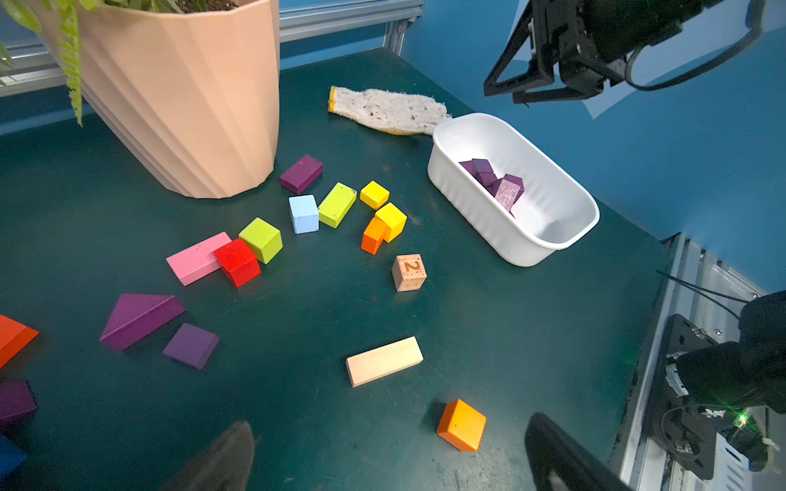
(1) Which way, right or left, should the view swing so the shot moves off the purple cube at [189, 348] and onto the orange cube at [462, 423]?
Solution: right
(2) Which should a helper touch first if told to work through the objects from right to left in this photo, the orange cube at [462, 423] or the purple cube at [189, 348]?
Solution: the orange cube
